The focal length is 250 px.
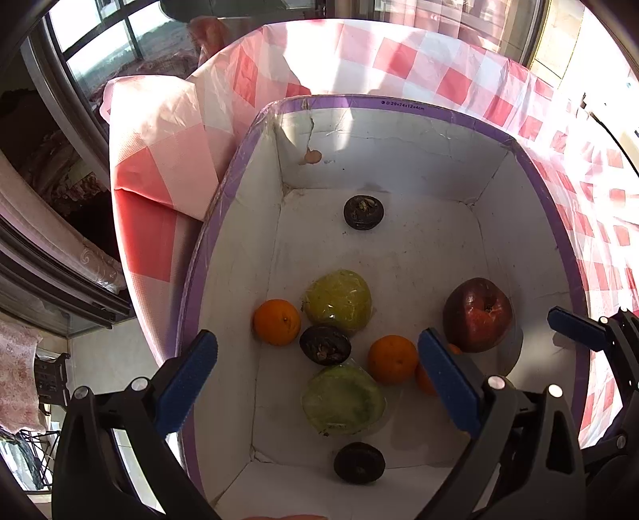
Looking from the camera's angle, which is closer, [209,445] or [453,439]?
[209,445]

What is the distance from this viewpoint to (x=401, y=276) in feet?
0.746

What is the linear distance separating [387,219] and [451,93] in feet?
0.855

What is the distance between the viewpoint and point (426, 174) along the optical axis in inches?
9.23

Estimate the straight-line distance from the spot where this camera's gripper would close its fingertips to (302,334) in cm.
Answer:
6.3

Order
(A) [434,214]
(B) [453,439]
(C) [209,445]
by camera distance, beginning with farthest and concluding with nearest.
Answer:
(A) [434,214]
(B) [453,439]
(C) [209,445]

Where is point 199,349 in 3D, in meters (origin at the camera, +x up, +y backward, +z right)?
(-0.035, -0.089, -0.049)

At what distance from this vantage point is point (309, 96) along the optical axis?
0.550 ft

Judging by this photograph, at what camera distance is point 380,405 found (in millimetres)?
153

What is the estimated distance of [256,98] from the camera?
21.6 centimetres

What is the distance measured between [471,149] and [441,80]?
0.183m

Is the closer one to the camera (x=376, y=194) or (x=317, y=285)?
(x=317, y=285)

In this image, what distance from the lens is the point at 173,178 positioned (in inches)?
3.86

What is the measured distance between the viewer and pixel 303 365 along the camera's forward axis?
198 millimetres

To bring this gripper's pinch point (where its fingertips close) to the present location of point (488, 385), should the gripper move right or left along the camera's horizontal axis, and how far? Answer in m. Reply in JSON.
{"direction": "right", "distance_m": 0.057}

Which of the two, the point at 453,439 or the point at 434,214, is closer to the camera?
the point at 453,439

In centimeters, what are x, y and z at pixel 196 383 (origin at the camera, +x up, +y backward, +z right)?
(-4.8, -8.1, -4.9)

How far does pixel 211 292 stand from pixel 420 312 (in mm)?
179

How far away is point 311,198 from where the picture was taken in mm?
263

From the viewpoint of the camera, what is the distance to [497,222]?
21.1cm

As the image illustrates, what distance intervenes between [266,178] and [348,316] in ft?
0.437

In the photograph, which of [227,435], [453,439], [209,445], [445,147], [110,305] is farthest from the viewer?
[110,305]

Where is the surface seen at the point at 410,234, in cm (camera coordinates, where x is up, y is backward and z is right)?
(3.0, -24.4, 9.6)

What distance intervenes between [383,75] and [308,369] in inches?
14.75

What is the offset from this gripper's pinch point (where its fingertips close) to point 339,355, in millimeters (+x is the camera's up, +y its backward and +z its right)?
(-36, -48, 16)

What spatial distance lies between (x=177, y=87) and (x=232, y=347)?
16.4cm

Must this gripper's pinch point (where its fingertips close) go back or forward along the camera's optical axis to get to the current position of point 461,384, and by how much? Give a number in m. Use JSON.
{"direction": "back", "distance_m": 0.064}
